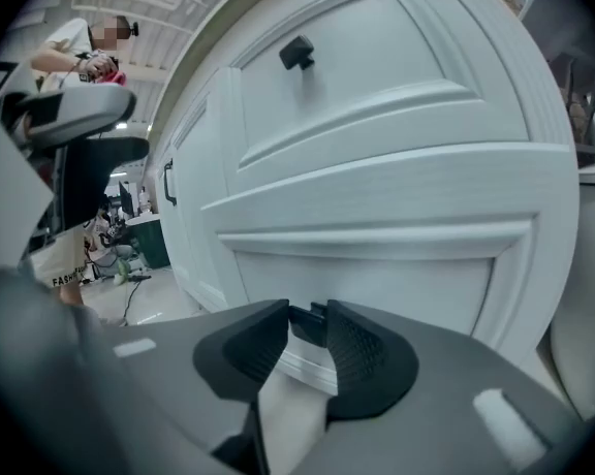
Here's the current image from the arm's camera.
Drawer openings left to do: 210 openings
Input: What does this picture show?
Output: A wide-angle view past dark gripper jaws of a white panelled cabinet with dark hardware, with a person standing at the left in a bright indoor room.
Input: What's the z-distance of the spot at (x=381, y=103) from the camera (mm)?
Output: It's about 72mm away.
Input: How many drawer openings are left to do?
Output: There are 210 openings left to do.
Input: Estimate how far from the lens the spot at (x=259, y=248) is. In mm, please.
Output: That's 175mm.
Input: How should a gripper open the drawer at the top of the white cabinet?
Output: Grip the knob and pull straight out gently
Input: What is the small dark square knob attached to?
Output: A white panelled drawer front
